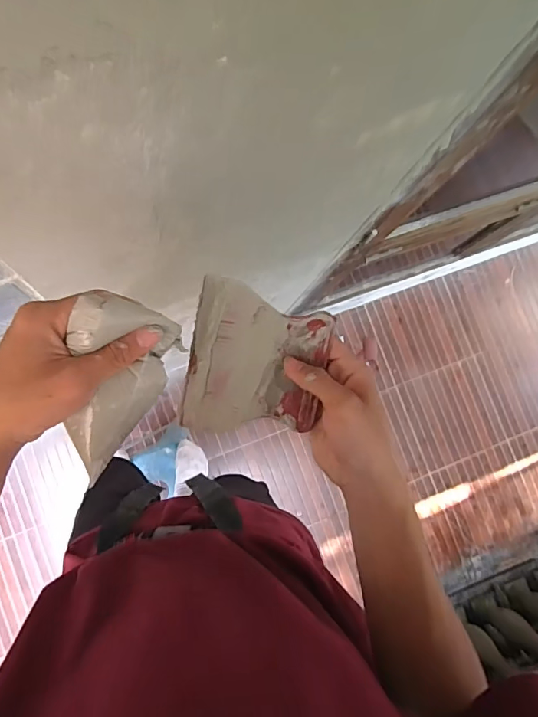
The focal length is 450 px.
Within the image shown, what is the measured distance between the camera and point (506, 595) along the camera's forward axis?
5.872 ft

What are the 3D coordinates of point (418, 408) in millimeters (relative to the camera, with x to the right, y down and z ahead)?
(631, 217, 1974)

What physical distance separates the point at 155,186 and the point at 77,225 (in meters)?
0.093

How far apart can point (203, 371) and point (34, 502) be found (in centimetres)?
164.3

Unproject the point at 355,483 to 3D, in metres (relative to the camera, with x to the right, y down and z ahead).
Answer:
(0.065, 0.097, 0.351)

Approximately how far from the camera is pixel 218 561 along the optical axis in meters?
0.345

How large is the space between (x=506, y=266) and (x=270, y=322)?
214.8cm

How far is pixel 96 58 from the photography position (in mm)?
285

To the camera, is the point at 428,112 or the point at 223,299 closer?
the point at 223,299

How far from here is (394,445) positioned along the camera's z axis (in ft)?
6.286

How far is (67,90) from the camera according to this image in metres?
0.297

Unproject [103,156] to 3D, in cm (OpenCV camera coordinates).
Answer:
(-13.9, -16.8, 37.6)

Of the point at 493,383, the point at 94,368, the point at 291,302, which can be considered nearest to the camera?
the point at 94,368

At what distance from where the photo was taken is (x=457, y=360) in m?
2.054

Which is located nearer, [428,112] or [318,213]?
[428,112]

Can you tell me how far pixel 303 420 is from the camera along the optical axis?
37.3 cm

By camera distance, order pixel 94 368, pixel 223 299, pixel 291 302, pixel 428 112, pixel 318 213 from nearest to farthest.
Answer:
pixel 94 368 → pixel 223 299 → pixel 428 112 → pixel 318 213 → pixel 291 302

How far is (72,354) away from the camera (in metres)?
0.279

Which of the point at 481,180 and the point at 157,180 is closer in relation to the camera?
the point at 157,180

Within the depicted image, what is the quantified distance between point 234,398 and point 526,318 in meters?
2.146

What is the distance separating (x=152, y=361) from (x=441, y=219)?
0.953 meters

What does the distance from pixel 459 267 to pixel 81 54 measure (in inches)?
79.94

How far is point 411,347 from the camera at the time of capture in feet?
6.682
